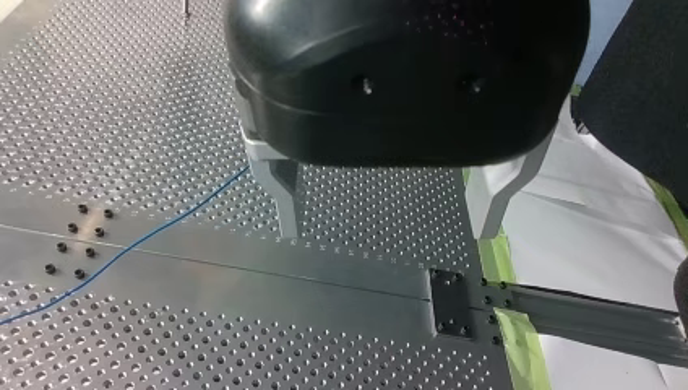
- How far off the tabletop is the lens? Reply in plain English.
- It's 0.505 m up.
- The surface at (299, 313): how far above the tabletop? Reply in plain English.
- Its height is 0.000 m.
